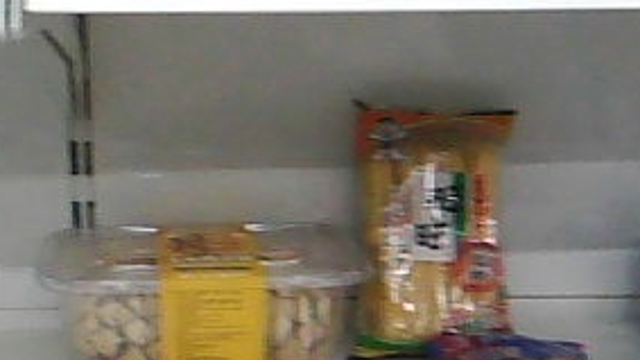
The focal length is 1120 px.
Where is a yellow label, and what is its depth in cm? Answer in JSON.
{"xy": [213, 272], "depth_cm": 76.7}
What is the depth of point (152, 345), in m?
0.784
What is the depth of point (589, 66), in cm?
92.2
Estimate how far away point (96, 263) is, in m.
0.808
